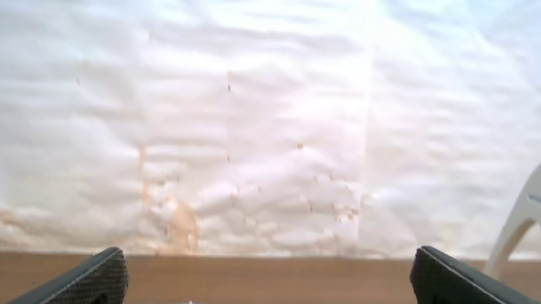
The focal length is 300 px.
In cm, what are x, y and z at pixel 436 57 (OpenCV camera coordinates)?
(36.7, -21.0, 66.5)

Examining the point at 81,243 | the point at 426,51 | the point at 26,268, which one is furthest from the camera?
the point at 426,51

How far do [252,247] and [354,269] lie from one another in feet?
0.728

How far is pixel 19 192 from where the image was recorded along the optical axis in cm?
59.0

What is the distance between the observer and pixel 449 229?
70.6cm

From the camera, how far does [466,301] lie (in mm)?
67

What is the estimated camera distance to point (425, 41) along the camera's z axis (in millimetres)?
659

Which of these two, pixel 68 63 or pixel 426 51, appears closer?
pixel 68 63

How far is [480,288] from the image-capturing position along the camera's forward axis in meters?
0.066

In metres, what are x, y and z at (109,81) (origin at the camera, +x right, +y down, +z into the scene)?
(-0.325, -0.142, 0.587)

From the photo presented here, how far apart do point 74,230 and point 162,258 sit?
195mm

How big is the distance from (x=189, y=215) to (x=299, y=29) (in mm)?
459

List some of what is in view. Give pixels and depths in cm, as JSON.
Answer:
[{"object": "stand", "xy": [534, 211], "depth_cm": 41.0}]

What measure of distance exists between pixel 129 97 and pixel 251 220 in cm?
36.3

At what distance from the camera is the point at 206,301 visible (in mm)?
487

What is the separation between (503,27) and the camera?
67.8 centimetres

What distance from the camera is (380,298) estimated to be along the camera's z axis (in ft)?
1.748

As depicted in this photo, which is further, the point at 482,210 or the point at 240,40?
the point at 482,210
